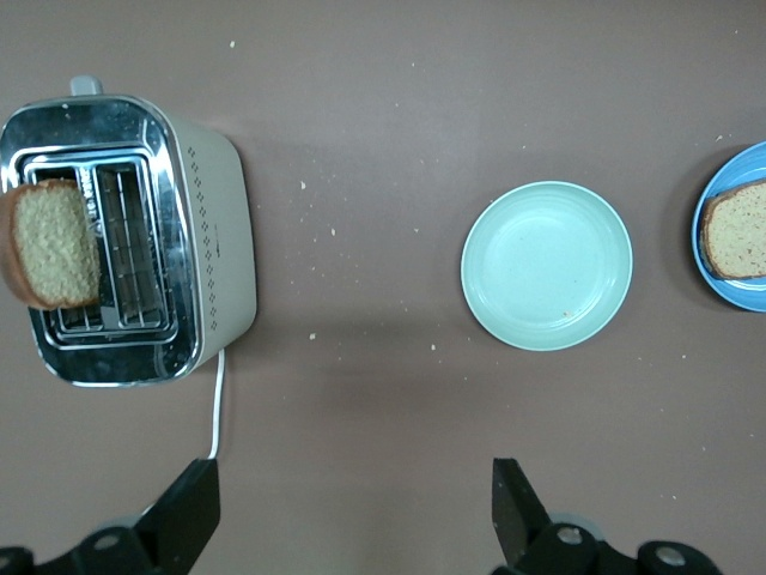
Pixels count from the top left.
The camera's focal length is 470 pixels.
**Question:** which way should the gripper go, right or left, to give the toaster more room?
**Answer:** right

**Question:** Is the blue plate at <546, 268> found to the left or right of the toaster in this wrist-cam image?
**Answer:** right

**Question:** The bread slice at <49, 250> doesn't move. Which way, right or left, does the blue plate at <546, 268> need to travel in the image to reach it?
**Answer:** left

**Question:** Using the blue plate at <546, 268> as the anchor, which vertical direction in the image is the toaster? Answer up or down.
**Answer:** up

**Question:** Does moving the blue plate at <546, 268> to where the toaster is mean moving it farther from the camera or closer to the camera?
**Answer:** closer

